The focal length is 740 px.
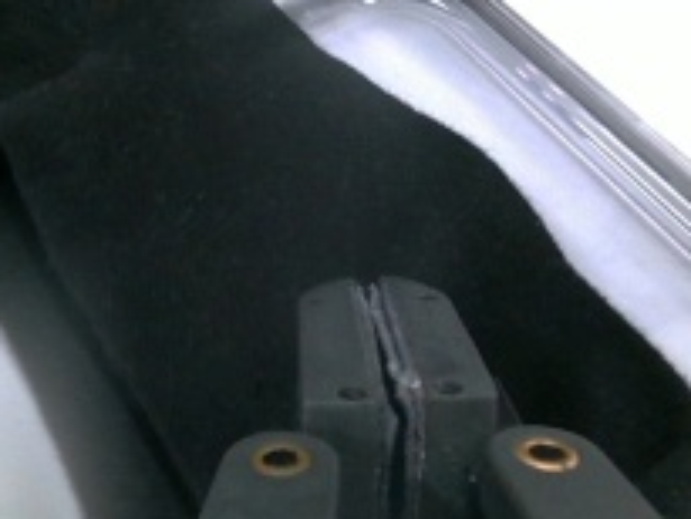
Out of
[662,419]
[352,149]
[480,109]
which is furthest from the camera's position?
[480,109]

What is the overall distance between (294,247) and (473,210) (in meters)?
0.03

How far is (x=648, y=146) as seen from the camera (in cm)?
16.2

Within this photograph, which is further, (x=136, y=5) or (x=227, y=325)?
(x=136, y=5)

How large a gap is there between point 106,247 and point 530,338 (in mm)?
73

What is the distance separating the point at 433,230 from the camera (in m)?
0.13

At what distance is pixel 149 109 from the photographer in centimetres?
15.4

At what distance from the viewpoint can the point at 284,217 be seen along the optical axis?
133mm

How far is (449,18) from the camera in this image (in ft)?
0.61

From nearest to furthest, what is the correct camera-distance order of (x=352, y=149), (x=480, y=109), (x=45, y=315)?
(x=45, y=315) < (x=352, y=149) < (x=480, y=109)

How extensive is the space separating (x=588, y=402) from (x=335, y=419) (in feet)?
0.16

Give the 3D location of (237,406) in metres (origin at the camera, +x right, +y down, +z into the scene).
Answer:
(-0.016, 0.021, 0.105)

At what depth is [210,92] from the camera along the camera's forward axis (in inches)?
6.27

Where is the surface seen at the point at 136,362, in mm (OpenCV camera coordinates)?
(-33, 16, 112)

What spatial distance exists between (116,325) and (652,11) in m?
0.15

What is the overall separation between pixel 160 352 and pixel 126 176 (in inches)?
1.66

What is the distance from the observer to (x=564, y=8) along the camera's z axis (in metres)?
0.19

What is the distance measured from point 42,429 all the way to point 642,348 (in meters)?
0.11

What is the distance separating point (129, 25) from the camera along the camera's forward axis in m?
0.17

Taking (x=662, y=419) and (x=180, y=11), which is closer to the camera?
(x=662, y=419)

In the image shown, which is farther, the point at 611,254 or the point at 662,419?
the point at 611,254

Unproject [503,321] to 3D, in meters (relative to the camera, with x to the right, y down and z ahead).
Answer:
(0.024, 0.010, 0.115)

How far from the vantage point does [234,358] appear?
0.364ft
